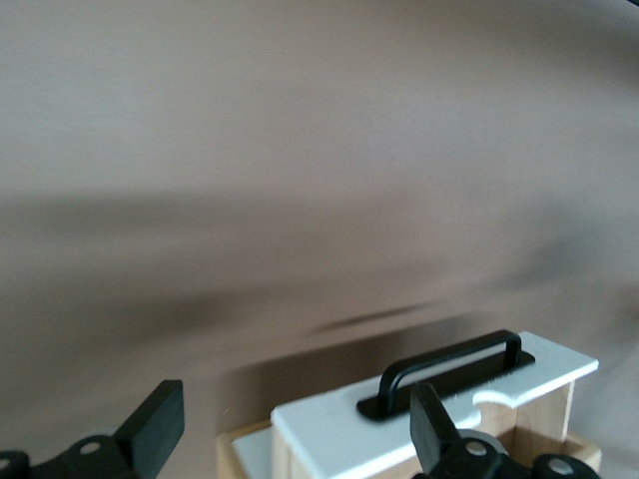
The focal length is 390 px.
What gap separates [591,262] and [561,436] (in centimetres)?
42.5

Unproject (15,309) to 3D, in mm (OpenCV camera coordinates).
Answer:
(-231, 50, 289)

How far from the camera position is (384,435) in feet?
0.91

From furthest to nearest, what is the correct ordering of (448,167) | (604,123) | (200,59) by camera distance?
1. (604,123)
2. (448,167)
3. (200,59)

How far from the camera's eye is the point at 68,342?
1.026 feet

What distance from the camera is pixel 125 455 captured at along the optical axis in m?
0.11

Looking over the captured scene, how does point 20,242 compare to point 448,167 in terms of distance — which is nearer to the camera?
point 20,242

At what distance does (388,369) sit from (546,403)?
0.888 feet

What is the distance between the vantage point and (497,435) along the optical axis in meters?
0.48

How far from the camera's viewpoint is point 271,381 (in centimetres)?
42.5

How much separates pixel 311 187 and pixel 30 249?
242mm

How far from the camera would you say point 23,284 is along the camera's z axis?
0.944ft

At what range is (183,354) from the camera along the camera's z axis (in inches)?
14.40

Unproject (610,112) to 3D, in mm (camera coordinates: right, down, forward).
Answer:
(493, -225, 656)

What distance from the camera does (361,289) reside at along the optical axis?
0.46m

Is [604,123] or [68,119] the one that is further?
[604,123]

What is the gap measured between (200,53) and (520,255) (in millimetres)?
545
